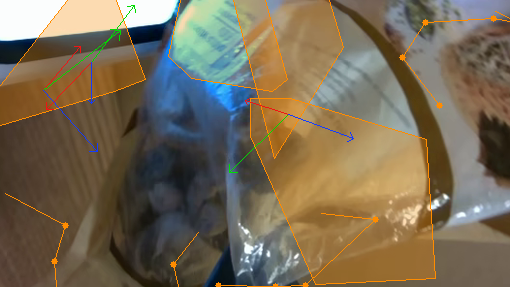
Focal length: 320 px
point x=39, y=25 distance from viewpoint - 9.8 centimetres
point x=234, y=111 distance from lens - 8.7 centimetres
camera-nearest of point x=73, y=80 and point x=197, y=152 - Point x=197, y=152
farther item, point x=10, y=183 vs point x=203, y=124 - Point x=10, y=183
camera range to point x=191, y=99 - 9.3 centimetres
